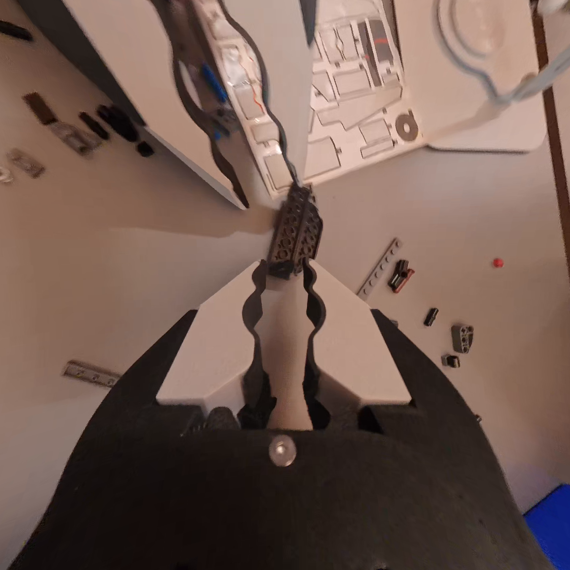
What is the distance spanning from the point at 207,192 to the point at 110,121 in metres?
0.064

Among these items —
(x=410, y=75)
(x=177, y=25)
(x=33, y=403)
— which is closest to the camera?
(x=33, y=403)

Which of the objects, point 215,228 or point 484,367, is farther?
point 484,367

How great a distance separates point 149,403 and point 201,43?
0.220m

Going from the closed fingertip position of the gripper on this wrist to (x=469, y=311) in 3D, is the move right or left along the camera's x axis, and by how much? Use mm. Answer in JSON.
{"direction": "right", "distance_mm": 163}

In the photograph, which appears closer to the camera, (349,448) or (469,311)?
(349,448)

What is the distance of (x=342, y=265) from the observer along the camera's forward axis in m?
0.183

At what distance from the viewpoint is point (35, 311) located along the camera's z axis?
0.132 metres

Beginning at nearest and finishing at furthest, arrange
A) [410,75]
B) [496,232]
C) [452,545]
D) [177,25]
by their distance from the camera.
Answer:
1. [452,545]
2. [177,25]
3. [410,75]
4. [496,232]

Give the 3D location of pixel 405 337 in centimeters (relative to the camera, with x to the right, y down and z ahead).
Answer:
(4.1, 1.8, 8.2)

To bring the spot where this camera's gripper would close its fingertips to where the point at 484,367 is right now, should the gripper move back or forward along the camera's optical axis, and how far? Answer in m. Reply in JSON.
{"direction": "forward", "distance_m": 0.061}

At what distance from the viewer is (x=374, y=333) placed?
0.084 metres

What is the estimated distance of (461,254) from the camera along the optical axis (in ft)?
0.699

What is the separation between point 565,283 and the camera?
0.247 m

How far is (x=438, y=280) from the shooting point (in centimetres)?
20.5

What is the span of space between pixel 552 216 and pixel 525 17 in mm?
203

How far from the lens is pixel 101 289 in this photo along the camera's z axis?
0.463 ft

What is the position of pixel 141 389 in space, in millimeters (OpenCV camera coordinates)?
(-39, 28, 65)

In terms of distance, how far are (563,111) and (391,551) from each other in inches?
16.86

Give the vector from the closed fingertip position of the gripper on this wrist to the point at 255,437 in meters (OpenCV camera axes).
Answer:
(-0.007, 0.048, -0.101)

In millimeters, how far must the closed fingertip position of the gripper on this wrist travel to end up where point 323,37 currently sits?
177

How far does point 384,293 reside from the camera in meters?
0.191

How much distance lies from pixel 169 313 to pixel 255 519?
13.1 centimetres

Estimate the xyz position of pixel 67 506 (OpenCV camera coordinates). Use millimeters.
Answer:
(-41, 41, 45)

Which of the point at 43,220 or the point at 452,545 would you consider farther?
the point at 43,220

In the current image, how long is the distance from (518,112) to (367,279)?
23.8 cm

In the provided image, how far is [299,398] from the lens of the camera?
0.555ft
